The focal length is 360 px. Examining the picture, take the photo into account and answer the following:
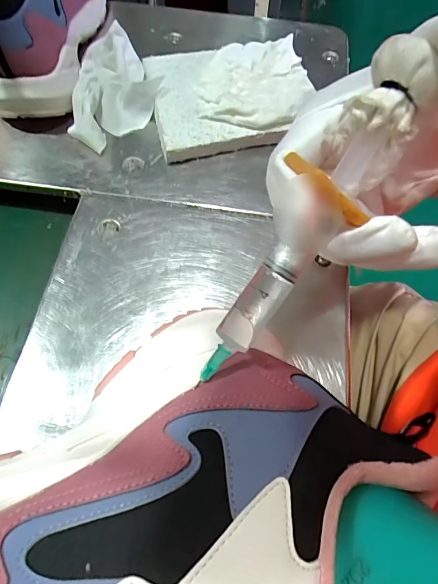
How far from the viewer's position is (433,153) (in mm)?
191

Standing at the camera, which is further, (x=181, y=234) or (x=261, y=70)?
(x=261, y=70)

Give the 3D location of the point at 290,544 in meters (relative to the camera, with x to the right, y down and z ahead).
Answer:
(0.021, 0.076, 0.108)

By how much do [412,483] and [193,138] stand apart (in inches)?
11.82

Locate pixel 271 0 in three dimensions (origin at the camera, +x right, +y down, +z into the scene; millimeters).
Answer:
(180, -1005, 1242)

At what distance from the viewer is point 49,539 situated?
0.115 meters

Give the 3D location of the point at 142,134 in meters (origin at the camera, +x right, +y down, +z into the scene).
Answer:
(-0.075, -0.154, 0.353)

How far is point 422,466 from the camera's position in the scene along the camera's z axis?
0.132 metres

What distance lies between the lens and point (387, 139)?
14.3 cm

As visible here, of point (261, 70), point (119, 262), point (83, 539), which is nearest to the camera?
point (83, 539)

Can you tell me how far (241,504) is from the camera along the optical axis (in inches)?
4.62

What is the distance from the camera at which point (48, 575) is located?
0.106 meters

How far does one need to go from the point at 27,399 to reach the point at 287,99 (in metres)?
0.328

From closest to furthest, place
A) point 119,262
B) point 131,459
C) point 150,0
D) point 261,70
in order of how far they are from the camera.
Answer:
point 131,459
point 119,262
point 261,70
point 150,0

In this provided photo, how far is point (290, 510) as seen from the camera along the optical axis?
0.115m

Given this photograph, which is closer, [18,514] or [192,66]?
[18,514]

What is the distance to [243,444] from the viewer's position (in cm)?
13.5

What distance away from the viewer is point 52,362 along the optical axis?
0.254m

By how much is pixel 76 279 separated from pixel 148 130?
0.171 meters

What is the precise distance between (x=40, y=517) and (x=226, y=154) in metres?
0.305

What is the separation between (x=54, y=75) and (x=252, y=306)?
0.319m

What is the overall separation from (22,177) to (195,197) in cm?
15.7

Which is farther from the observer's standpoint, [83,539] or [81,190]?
[81,190]
